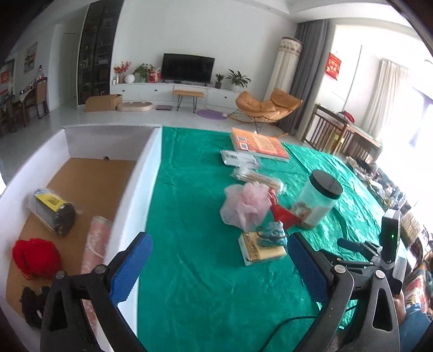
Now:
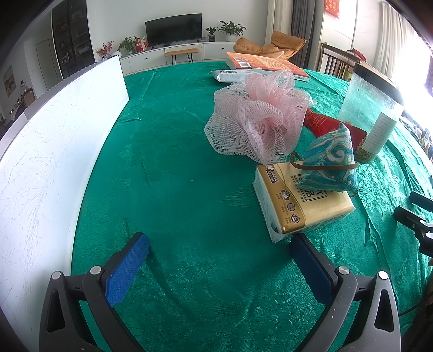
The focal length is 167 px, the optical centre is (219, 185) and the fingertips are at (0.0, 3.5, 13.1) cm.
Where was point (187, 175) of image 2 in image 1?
[206, 230]
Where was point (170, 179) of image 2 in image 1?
[199, 231]
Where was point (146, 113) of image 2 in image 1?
[177, 180]
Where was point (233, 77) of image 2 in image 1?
[235, 163]
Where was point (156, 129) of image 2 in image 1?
[187, 197]
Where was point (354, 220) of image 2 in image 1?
[287, 260]
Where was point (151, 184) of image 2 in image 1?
[188, 231]
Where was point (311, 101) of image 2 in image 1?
[282, 188]
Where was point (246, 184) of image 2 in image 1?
[235, 239]
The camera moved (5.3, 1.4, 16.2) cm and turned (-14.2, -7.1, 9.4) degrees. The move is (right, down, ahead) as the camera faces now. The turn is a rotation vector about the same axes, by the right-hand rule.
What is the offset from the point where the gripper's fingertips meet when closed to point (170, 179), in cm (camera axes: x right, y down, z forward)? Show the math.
In image 1: (199, 231)
Lens distortion: small
With the camera's turn undone = (199, 231) rotated by (14.2, 7.1, -9.4) degrees = (224, 189)
Shift in x = 224 - 170 = 54 px
Pixels from centre = 224 - 219 = 5 px
Depth = (focal length * move right - pixels from centre * move ahead) / shift = (167 * 5.3 - 5 * 16.2) / 54 = (885.1 - 81) / 54 = 804.1 / 54 = 14.9 cm
Right of the camera = (x - centre x) * depth / focal length = (170 - 219) * 14.9 / 167 = -4.4 cm
Down from the camera = (y - centre y) * depth / focal length = (179 - 185) * 14.9 / 167 = -0.5 cm
From the fingertips = (right, down, depth) - fingertips = (-4.4, -0.5, 14.9) - (0.0, 3.5, 13.1) = (-4.4, -4.0, 1.8) cm
Would the fingertips close on that exact spot? no
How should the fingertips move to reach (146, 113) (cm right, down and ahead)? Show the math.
In image 1: (177, 180)
Lens distortion: too large to triangulate
Depth ≈ 21.8 cm
Right of the camera ≈ -11.0 cm
Down from the camera ≈ -11.0 cm
From the fingertips = (right, down, depth) - fingertips = (-11.0, -11.0, 21.8) - (0.0, 3.5, 13.1) = (-11.0, -14.5, 8.7) cm
Would the fingertips close on that exact spot? no
